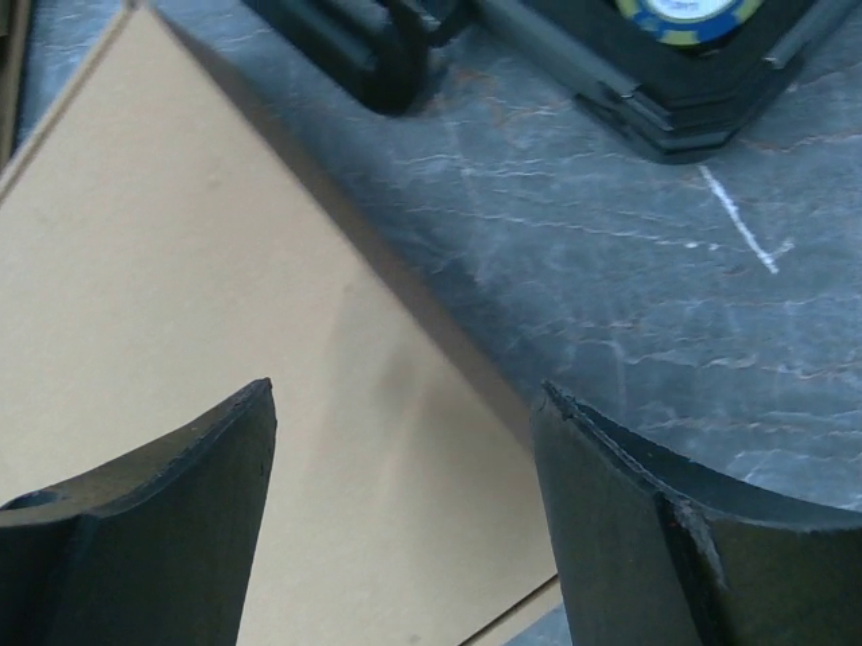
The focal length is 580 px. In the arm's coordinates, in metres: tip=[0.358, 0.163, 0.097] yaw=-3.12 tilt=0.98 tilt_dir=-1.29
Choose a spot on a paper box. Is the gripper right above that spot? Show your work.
Paper box: at (150, 310)
Spot straight below the gripper: (436, 384)
Offset right in the picture ≈ -0.113 m
Offset up in the picture ≈ 0.025 m
Picture right, in the arm's axes = (cos(yaw), sin(yaw)) = (cos(-3.12), sin(-3.12)) = (-1.000, -0.022)
Picture up, in the arm's axes = (-sin(yaw), cos(yaw)) = (0.022, -1.000)
Move = offset right · picture right + offset up · picture up = -0.113 · (-1.000, -0.022) + 0.025 · (0.022, -1.000) = (0.114, -0.023) m
Target = tip + move = (0.358, 0.163) + (0.114, -0.023) = (0.472, 0.140) m
Length of the move = √(0.114² + (-0.023)²) = 0.116 m
Lined up (within 0.02 m)? 0.116 ≥ 0.02, so no
